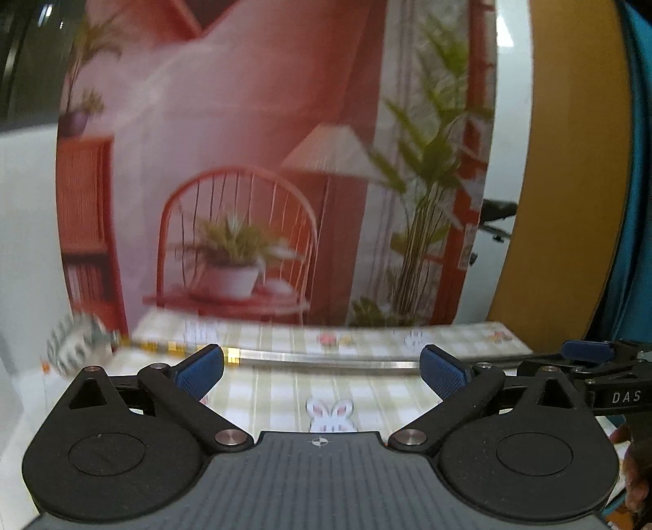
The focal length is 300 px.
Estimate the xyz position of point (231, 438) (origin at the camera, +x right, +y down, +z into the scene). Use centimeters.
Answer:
(-2.0, 3.7, 5.9)

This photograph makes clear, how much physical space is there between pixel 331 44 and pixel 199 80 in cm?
33.2

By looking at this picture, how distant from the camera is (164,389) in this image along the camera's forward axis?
77 millimetres

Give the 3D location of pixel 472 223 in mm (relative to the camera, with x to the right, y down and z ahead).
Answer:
(472, -160, 856)

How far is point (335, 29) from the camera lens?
58.0 centimetres

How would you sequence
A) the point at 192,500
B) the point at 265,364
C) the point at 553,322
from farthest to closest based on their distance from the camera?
the point at 553,322 → the point at 265,364 → the point at 192,500

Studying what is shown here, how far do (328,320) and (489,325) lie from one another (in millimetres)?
469

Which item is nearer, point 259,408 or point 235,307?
point 259,408

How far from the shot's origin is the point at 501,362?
547mm

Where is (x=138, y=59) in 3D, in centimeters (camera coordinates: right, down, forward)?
(-45.0, -53.0, 50.5)

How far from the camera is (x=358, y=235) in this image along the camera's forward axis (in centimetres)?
80.2

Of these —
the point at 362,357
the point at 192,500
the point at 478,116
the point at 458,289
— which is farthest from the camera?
the point at 458,289

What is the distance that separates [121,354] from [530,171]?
103.4 cm

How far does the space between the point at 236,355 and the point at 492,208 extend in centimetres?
101.0

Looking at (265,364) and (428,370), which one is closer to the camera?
(428,370)

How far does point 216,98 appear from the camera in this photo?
1.964 feet

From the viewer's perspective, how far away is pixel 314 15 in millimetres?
556

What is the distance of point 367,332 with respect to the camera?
2.202ft

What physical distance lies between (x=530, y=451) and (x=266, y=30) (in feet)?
2.713

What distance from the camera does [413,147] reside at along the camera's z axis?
0.738 m

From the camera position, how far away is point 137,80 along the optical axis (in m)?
0.528

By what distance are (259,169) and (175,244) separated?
11.22 inches
